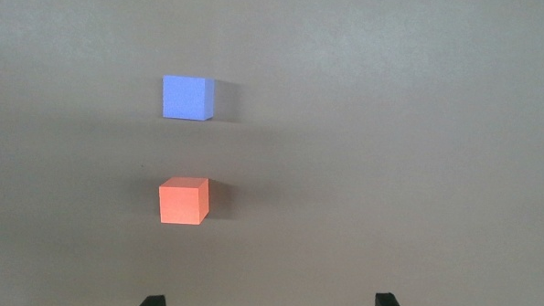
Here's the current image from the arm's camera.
From the camera's own point of view, is the orange block at x=184, y=196 toward its right or left?

left

Ranking the objects by how close they appear to the image's bottom edge, closest first, does the blue block at x=187, y=96 rank above the orange block at x=184, y=196?

no

If this photo were flipped upside down, would the orange block at x=184, y=196 appear above the blue block at x=187, y=96?

yes

